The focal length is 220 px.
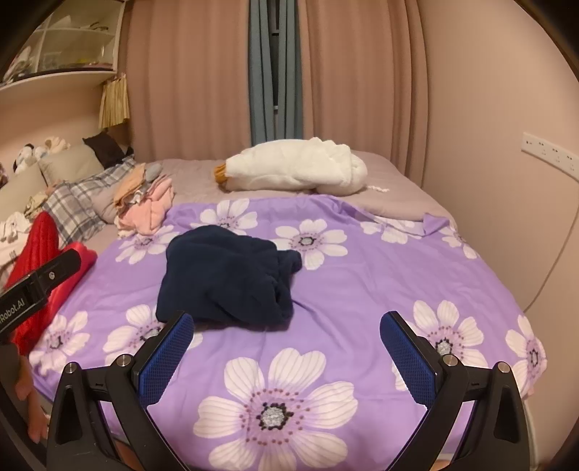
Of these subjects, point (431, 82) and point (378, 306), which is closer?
point (378, 306)

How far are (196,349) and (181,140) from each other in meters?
1.410

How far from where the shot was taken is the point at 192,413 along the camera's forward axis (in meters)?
0.221

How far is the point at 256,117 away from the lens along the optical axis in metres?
1.182

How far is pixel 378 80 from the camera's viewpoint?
1.006 metres

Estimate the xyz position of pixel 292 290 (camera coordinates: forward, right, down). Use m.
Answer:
(0.419, 0.009, 0.079)

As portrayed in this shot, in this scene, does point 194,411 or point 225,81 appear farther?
point 225,81

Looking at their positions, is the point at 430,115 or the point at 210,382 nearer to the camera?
the point at 210,382

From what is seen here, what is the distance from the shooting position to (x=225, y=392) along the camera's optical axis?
0.835ft

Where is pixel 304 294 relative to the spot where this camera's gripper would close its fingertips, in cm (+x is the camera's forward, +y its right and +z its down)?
(27.8, 3.1, 5.0)

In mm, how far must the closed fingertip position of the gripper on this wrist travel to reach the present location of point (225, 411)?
220

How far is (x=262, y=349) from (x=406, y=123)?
1.500 m

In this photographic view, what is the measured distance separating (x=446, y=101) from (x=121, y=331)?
1.814 m

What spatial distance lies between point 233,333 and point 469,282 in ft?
1.723

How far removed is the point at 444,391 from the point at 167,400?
34.0cm

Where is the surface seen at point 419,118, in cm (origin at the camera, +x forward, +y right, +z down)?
(110.8, 87.6, -86.0)

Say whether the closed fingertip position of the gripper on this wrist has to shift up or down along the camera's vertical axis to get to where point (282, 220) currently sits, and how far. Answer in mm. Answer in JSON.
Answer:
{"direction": "up", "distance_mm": 122}

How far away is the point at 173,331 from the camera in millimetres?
87

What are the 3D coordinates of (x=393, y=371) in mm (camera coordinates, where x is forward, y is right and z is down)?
(265, 156, 181)

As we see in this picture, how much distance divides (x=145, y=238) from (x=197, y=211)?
8.27 inches

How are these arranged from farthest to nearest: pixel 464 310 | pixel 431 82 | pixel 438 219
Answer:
pixel 431 82 > pixel 438 219 > pixel 464 310

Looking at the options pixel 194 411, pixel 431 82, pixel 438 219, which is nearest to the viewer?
pixel 194 411

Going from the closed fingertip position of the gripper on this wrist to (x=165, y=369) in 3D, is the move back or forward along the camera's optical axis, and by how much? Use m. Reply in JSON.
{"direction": "back", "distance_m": 0.056}

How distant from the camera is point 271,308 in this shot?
0.328 metres

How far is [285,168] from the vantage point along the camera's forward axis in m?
0.712

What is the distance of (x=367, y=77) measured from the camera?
1.004 meters

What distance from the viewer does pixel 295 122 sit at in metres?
1.209
